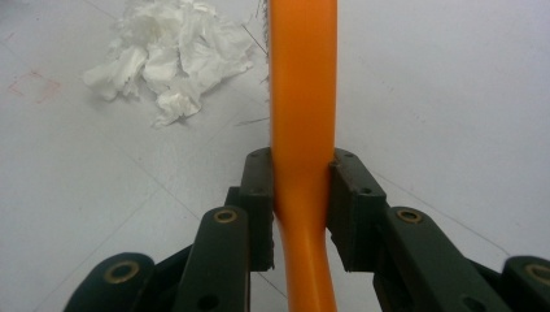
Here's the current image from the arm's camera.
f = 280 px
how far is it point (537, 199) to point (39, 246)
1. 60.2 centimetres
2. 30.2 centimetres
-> 2
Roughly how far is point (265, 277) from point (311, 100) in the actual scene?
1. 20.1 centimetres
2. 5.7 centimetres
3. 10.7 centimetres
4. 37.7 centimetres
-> 3
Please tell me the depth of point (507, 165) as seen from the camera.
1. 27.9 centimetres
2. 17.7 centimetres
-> 2
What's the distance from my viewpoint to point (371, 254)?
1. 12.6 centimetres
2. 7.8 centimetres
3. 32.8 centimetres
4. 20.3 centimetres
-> 2
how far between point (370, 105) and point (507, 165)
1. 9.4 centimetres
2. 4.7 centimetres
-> 1
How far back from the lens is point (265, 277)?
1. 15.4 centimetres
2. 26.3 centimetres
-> 1
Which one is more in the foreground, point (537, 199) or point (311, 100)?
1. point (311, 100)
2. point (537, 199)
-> 1
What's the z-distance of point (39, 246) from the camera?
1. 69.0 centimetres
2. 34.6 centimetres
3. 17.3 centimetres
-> 3
